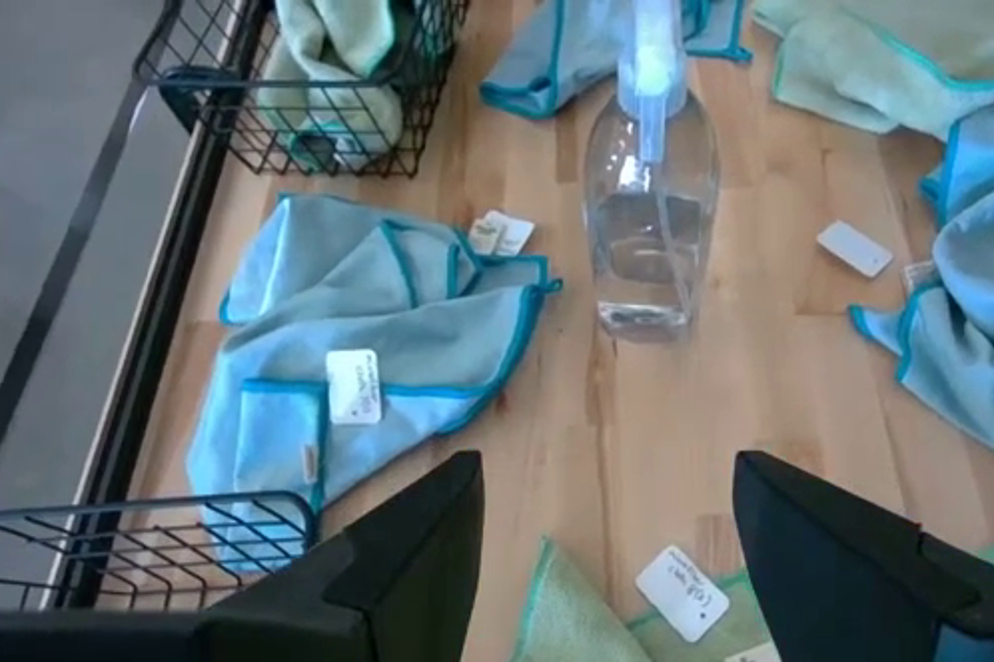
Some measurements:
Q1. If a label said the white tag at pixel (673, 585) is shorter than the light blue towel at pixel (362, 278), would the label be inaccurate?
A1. no

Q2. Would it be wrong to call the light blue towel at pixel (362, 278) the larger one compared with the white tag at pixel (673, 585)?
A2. no

